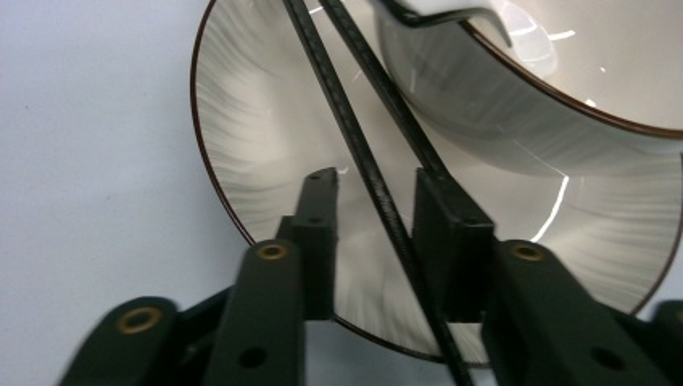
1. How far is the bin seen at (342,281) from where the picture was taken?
I'd need a view that shows the bin, and this one doesn't.
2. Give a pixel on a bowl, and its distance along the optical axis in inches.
(595,73), 5.3 inches
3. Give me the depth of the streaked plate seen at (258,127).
I'd say 5.0 inches.
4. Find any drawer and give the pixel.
The camera can't see the drawer from here.
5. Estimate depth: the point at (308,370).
The depth is 4.5 inches.
